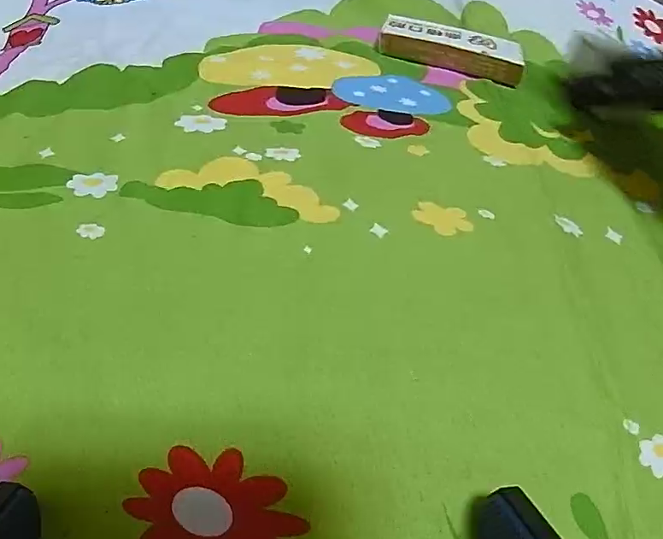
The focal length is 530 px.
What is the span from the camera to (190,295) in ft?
0.479

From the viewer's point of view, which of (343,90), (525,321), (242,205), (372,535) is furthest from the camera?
(343,90)

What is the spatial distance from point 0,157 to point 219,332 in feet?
0.444

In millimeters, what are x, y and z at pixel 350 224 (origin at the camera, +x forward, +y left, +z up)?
(174, -6, 15)

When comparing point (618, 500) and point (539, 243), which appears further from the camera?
point (539, 243)

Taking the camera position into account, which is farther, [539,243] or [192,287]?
[539,243]

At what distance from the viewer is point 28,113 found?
0.696 feet

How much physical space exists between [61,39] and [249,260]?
8.97 inches

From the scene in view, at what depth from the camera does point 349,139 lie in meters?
0.211

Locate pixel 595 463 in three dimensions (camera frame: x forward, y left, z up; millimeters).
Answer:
(123, -73, -49)

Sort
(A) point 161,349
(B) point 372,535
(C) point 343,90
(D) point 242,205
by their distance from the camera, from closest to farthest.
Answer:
(B) point 372,535, (A) point 161,349, (D) point 242,205, (C) point 343,90

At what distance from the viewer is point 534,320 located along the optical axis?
155mm

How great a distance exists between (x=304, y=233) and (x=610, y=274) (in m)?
0.112

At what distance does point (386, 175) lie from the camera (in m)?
0.196

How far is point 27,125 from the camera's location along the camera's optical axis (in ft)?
0.671

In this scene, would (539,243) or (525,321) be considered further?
(539,243)

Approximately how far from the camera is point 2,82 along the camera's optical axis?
0.775 ft

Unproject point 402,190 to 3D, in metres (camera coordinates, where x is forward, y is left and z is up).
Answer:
(0.191, -0.026, 0.029)

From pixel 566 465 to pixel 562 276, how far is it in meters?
0.070

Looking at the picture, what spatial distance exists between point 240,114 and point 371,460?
15.6 centimetres

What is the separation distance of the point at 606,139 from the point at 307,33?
0.176 meters

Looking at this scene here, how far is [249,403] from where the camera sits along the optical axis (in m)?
0.125

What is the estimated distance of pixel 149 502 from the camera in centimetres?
10.4
